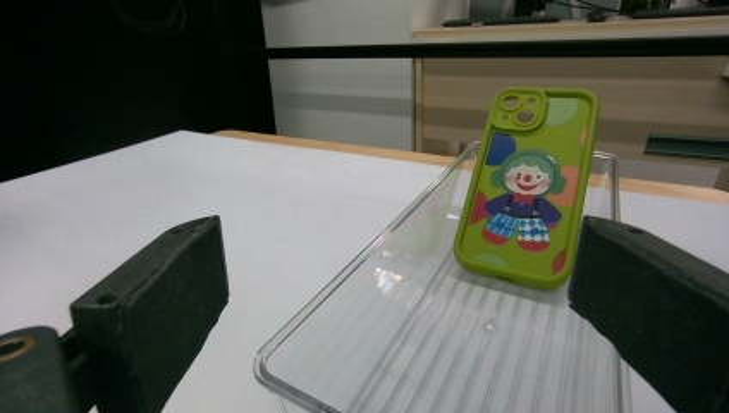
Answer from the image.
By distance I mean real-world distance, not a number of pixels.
How far is it from point (176, 100) over to point (140, 62)?
Answer:
around 0.19 m
How far away does point (140, 62) sit from the point where this was shot?
Answer:
around 1.39 m
Who's closer to the camera, point (246, 267) or point (176, 100)?
Answer:
point (246, 267)
Let me check the distance from point (246, 267) to point (329, 42).
Answer:
around 1.51 m
I want to know how far point (676, 147) is from point (451, 129).
Answer:
around 0.73 m
Taking 3 m as the threshold, is point (329, 42) beyond it from the camera?
Answer:
no
is the camera less than 2 m away from point (611, 86)
Answer:
yes
